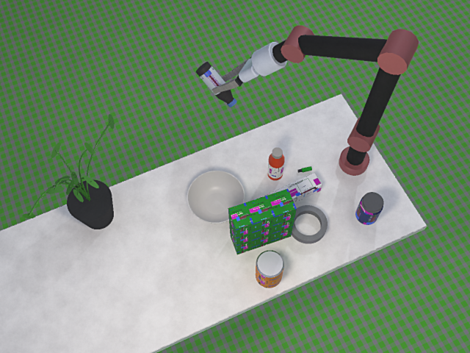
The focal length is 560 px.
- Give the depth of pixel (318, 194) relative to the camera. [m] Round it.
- Approximately 1.7 meters.
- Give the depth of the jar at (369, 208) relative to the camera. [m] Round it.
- Approximately 1.5 meters.
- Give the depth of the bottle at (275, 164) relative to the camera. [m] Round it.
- Approximately 1.6 meters.
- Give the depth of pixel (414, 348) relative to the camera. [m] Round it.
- Approximately 2.2 meters.
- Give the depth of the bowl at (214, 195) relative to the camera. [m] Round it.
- Approximately 1.7 meters.
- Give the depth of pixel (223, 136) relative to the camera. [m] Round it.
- Approximately 2.7 meters.
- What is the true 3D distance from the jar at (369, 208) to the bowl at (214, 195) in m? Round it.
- Approximately 0.4 meters.
